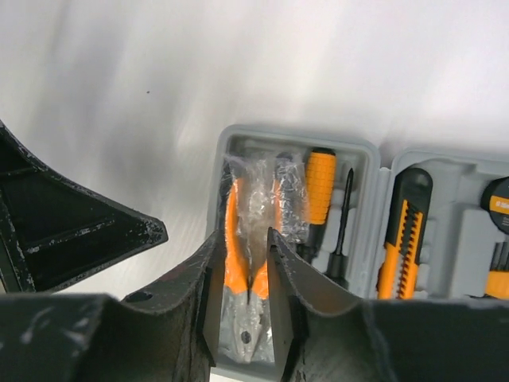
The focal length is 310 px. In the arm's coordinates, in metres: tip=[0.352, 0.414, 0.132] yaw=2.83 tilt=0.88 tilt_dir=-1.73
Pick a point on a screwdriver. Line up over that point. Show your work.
Screwdriver: pixel (319, 187)
Going straight down, the gripper lands at: (268, 220)
Offset right in the image ~ 0.037 m
Offset up in the image ~ 0.025 m
Image right, in the arm's axes = (cos(yaw), sin(yaw)) = (cos(2.83), sin(2.83)) = (-0.952, 0.307)
Image up, in the arm's axes = (-sin(yaw), cos(yaw)) = (-0.307, -0.952)
Move = offset right * image right + offset up * image up = 0.037 * (-0.952, 0.307) + 0.025 * (-0.307, -0.952) = (-0.043, -0.012) m
Target = tip + move = (0.352, 0.414) + (-0.043, -0.012) = (0.309, 0.402) m
Distance to move = sqrt((-0.043)**2 + (-0.012)**2) = 0.045 m
Lined up before the move (within 0.02 m)? 0.045 >= 0.02, so no
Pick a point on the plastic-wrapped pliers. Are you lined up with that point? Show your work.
Plastic-wrapped pliers: pixel (253, 191)
Going straight down, the gripper lands at: (268, 220)
Offset right in the image ~ -0.011 m
Offset up in the image ~ 0.022 m
Image right, in the arm's axes = (cos(yaw), sin(yaw)) = (cos(2.83), sin(2.83)) = (-0.952, 0.307)
Image up, in the arm's axes = (-sin(yaw), cos(yaw)) = (-0.307, -0.952)
Move = offset right * image right + offset up * image up = -0.011 * (-0.952, 0.307) + 0.022 * (-0.307, -0.952) = (0.004, -0.024) m
Target = tip + move = (0.352, 0.414) + (0.004, -0.024) = (0.356, 0.390) m
Distance to move = sqrt(0.004**2 + (-0.024)**2) = 0.024 m
Lined up (within 0.02 m)? 0.024 >= 0.02, so no
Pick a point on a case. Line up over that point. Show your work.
Case: pixel (219, 175)
Going straight down, the gripper lands at: (268, 220)
Offset right in the image ~ -0.038 m
Offset up in the image ~ 0.034 m
Image right, in the arm's axes = (cos(yaw), sin(yaw)) = (cos(2.83), sin(2.83)) = (-0.952, 0.307)
Image up, in the arm's axes = (-sin(yaw), cos(yaw)) = (-0.307, -0.952)
Move = offset right * image right + offset up * image up = -0.038 * (-0.952, 0.307) + 0.034 * (-0.307, -0.952) = (0.026, -0.044) m
Target = tip + move = (0.352, 0.414) + (0.026, -0.044) = (0.378, 0.370) m
Distance to move = sqrt(0.026**2 + (-0.044)**2) = 0.051 m
Lined up before the move (within 0.02 m)? 0.051 >= 0.02, so no
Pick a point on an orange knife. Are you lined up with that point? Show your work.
Orange knife: pixel (402, 239)
Going straight down, the gripper lands at: (268, 220)
Offset right in the image ~ 0.098 m
Offset up in the image ~ -0.013 m
Image right, in the arm's axes = (cos(yaw), sin(yaw)) = (cos(2.83), sin(2.83)) = (-0.952, 0.307)
Image up, in the arm's axes = (-sin(yaw), cos(yaw)) = (-0.307, -0.952)
Move = offset right * image right + offset up * image up = 0.098 * (-0.952, 0.307) + (-0.013) * (-0.307, -0.952) = (-0.089, 0.042) m
Target = tip + move = (0.352, 0.414) + (-0.089, 0.042) = (0.263, 0.456) m
Distance to move = sqrt((-0.089)**2 + 0.042**2) = 0.098 m
Lined up (within 0.02 m)? 0.098 >= 0.02, so no
